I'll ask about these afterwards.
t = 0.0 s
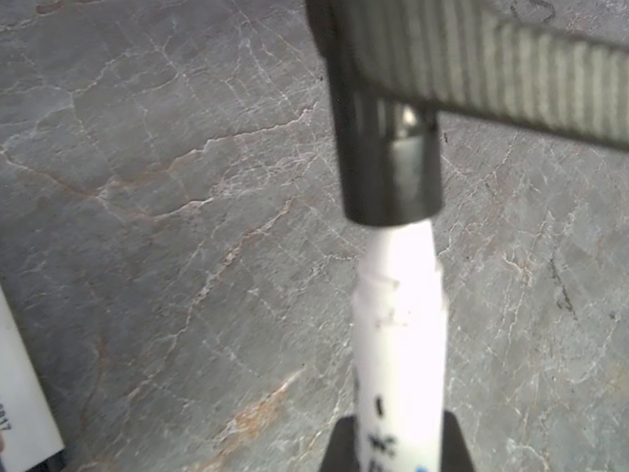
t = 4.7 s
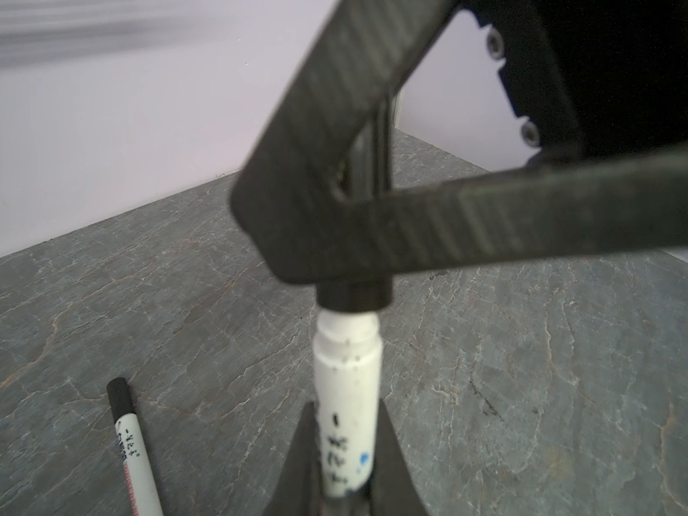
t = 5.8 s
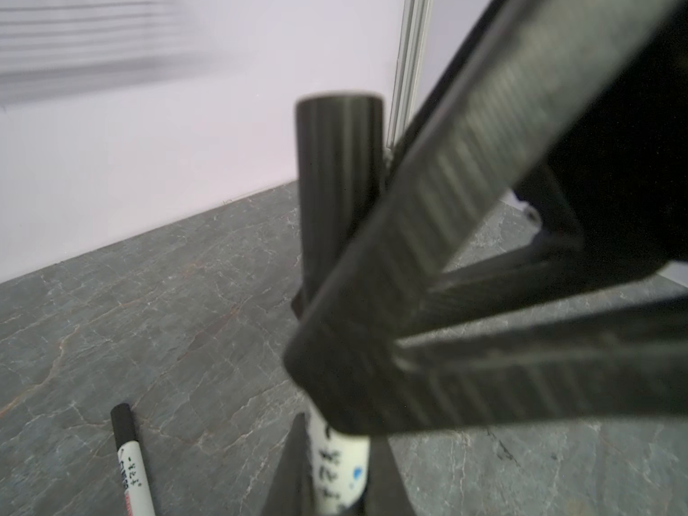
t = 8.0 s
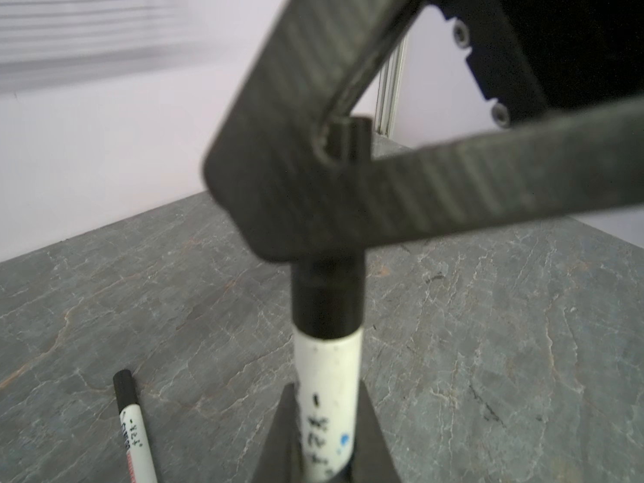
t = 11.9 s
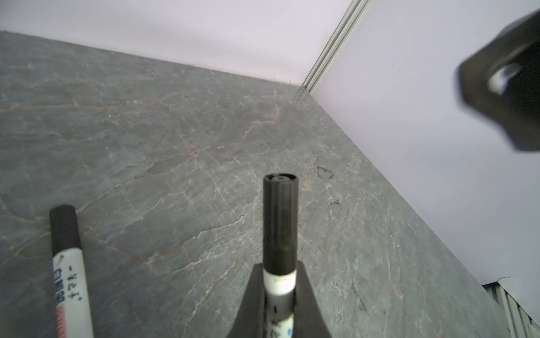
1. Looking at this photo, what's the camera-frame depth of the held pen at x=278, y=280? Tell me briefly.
Around 71 mm.
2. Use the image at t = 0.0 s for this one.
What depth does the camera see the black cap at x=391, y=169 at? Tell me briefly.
50 mm or so.
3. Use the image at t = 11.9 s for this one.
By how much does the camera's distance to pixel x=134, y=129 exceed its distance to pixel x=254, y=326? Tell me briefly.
About 165 mm further away.
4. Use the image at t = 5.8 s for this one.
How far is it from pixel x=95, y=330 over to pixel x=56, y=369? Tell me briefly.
43 mm or so.
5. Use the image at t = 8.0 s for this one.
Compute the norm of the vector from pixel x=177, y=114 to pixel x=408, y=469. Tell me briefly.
Looks like 484 mm.
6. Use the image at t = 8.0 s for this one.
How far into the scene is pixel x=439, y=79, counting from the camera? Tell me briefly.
Maybe 581 mm.
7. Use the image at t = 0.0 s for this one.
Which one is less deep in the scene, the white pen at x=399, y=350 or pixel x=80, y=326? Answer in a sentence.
The white pen at x=399, y=350 sits closer.
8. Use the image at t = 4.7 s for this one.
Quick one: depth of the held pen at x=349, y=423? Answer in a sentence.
It's 54 mm away.
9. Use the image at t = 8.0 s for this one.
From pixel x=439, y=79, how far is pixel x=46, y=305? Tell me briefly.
Somewhere around 700 mm.
